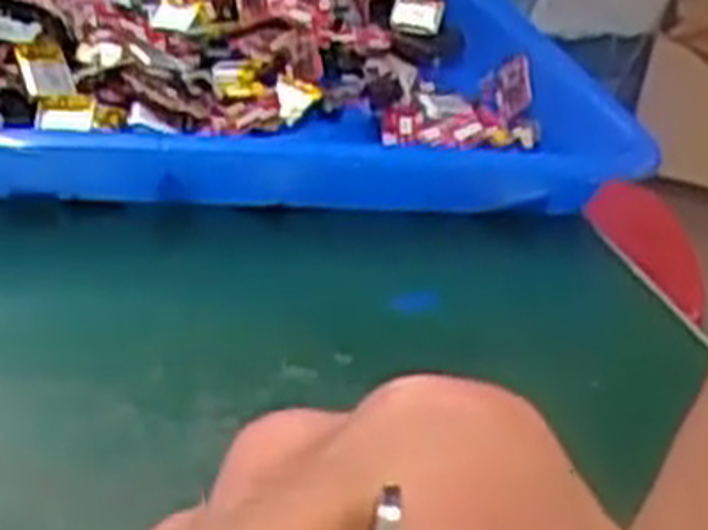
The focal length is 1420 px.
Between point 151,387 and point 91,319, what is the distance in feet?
0.141

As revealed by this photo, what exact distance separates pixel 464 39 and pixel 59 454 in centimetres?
31.2

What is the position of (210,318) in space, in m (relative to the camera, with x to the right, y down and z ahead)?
(-0.040, 0.015, 0.391)

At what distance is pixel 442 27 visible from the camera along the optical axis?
57.7cm

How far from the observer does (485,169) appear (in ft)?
1.462

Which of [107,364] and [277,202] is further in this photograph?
[277,202]

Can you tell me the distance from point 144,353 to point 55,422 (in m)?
0.039

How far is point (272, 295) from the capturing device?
1.354 feet

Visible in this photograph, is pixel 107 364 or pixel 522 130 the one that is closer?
pixel 107 364

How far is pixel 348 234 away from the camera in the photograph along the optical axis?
1.499 ft

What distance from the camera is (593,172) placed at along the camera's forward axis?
45.6 centimetres

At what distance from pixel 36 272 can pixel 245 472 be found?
25.6cm

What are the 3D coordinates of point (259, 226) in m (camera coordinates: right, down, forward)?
(-0.030, -0.012, 0.453)

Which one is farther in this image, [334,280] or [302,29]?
[302,29]

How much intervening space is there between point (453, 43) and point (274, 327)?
0.730 ft

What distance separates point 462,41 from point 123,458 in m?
0.302

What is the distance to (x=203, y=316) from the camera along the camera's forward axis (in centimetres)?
39.4

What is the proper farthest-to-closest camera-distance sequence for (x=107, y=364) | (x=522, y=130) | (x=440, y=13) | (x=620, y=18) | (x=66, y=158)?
(x=620, y=18) → (x=440, y=13) → (x=522, y=130) → (x=66, y=158) → (x=107, y=364)

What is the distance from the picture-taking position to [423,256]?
454mm

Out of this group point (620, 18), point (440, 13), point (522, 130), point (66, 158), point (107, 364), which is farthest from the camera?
point (620, 18)

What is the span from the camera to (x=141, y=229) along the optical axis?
0.439 m

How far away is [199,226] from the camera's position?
17.54 inches

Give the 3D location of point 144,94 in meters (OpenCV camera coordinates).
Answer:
(-0.072, -0.059, 0.486)
